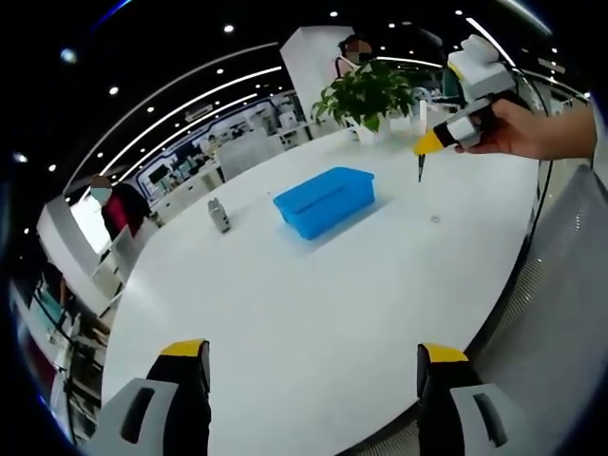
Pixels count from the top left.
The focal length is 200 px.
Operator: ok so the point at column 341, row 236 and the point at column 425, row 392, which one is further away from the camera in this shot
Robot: point at column 341, row 236
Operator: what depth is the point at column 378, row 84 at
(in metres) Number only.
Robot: 0.477
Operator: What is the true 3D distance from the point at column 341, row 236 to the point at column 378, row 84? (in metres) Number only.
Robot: 0.567
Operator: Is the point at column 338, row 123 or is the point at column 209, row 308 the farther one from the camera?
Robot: point at column 338, row 123
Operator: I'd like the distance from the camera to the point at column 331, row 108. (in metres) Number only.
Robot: 0.625
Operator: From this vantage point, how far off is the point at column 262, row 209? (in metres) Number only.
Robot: 0.507
